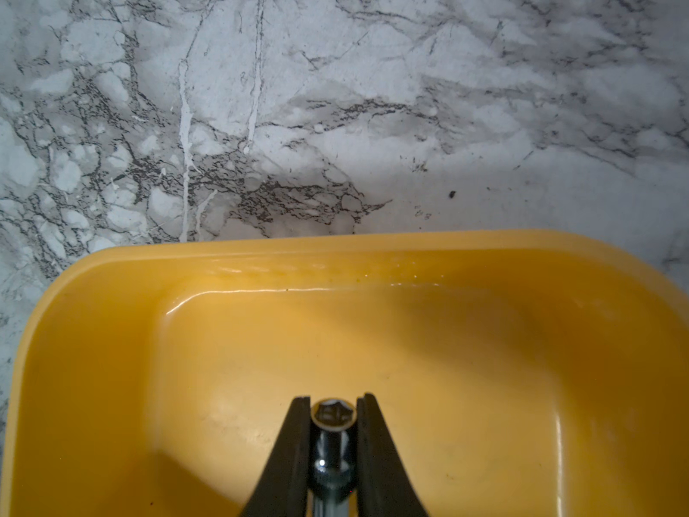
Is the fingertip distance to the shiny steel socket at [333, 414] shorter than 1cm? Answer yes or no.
No.
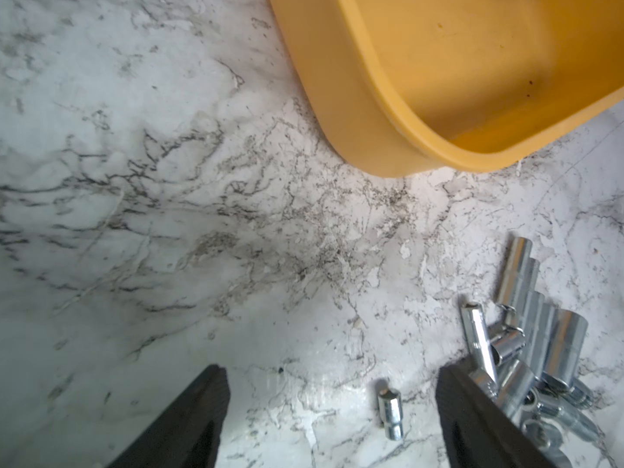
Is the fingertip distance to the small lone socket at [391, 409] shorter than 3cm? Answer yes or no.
No.
